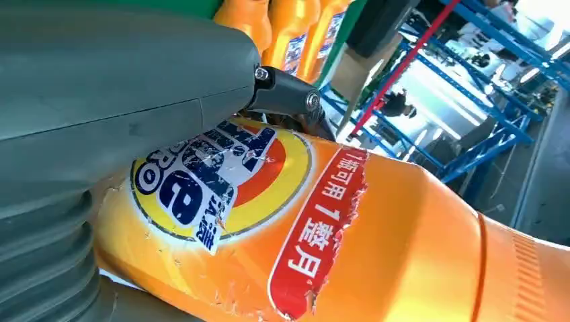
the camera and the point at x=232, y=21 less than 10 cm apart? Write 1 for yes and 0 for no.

0

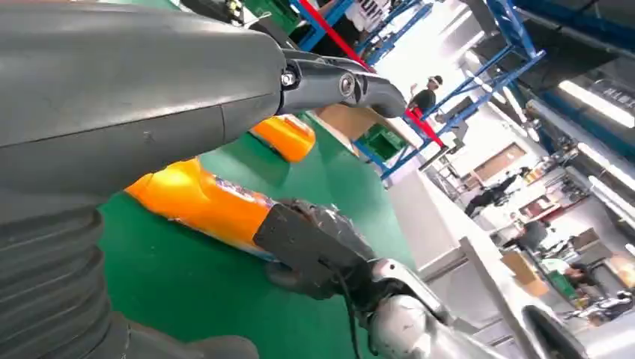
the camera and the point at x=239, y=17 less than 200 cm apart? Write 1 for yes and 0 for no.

1

